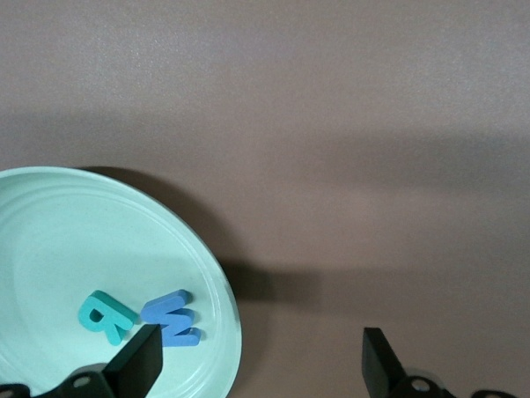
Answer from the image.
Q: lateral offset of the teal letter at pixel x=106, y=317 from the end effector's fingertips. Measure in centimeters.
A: 10.4cm left
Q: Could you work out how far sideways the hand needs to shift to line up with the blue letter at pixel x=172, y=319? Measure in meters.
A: 0.061m left
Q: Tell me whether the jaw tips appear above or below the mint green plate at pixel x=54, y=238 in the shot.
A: Below
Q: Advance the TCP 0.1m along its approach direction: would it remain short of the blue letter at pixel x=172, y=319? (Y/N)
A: N
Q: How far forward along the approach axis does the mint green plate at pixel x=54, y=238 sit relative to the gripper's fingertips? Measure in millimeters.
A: About 53mm
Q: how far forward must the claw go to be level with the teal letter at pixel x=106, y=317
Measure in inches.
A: About 2.1in
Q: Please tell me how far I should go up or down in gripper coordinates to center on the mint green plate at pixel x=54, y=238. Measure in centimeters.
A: 4.3cm up
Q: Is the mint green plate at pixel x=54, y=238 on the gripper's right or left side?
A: Left
